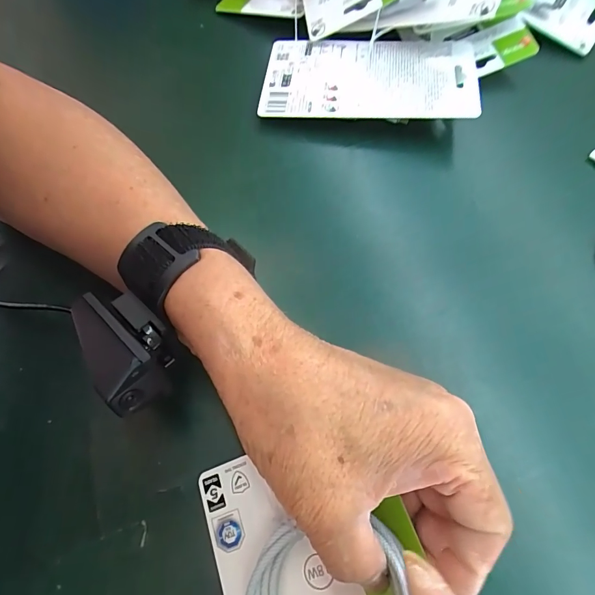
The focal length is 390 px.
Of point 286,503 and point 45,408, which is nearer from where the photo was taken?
point 286,503

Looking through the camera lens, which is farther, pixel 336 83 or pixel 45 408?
pixel 336 83

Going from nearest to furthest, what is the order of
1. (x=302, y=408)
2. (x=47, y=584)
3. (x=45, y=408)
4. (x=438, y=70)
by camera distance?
1. (x=302, y=408)
2. (x=47, y=584)
3. (x=45, y=408)
4. (x=438, y=70)

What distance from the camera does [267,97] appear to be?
1.096 feet

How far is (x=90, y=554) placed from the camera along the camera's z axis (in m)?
0.20

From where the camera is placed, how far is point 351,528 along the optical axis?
0.489 ft

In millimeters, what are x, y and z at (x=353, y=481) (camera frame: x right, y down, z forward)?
(21, 70, 148)

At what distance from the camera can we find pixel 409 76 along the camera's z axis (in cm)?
31.8

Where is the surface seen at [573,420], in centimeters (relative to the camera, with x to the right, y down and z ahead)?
(16.5, 7.4, 23.2)

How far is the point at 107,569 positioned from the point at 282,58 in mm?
394

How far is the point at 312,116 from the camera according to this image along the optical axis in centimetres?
32.6

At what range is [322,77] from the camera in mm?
331

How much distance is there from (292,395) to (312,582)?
10.7 cm

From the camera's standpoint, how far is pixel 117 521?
0.686 feet

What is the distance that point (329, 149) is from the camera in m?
0.33

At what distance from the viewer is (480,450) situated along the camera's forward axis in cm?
15.0

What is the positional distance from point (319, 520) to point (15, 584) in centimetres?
17.1

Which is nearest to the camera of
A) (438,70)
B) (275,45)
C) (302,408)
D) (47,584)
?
(302,408)

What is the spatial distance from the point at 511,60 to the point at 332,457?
1.163 ft

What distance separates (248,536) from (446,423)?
126 millimetres

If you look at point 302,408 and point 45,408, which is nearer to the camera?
point 302,408

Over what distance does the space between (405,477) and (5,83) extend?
0.31 m

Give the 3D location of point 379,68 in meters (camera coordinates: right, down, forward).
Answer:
(0.068, -0.189, 0.320)
